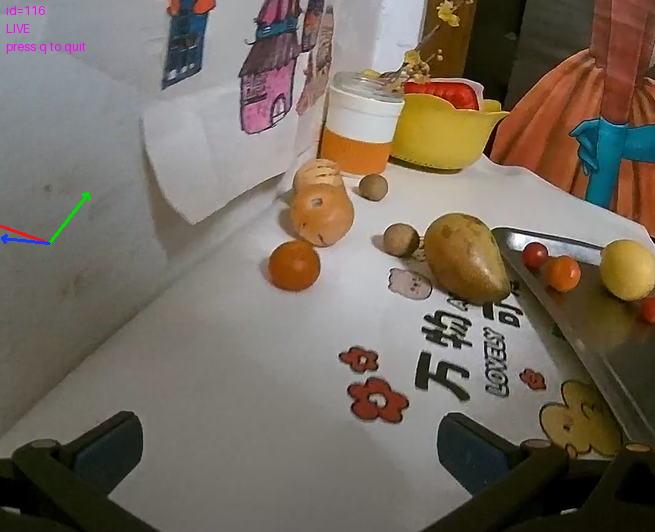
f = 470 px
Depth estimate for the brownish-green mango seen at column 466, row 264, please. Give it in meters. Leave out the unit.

0.301

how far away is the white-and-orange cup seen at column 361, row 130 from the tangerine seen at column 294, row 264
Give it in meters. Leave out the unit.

0.253

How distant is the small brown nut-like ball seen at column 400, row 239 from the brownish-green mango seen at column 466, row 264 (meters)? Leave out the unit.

0.066

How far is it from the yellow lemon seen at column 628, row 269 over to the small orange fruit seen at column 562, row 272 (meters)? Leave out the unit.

0.076

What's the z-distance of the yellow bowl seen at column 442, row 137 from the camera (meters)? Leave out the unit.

0.540

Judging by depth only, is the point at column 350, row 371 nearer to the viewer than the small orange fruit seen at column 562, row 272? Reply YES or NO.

YES

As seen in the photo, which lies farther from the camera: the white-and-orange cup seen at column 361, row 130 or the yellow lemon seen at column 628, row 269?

white-and-orange cup

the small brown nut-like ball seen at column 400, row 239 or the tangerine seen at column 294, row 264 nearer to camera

tangerine

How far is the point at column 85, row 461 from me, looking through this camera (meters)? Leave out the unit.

0.091

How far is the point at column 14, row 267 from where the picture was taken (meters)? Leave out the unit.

0.149

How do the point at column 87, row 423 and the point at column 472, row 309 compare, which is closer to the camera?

point at column 87, row 423

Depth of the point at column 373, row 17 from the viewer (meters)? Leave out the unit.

0.624

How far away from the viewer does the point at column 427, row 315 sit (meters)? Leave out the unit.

0.293

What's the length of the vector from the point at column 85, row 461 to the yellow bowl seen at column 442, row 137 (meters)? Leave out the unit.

0.531

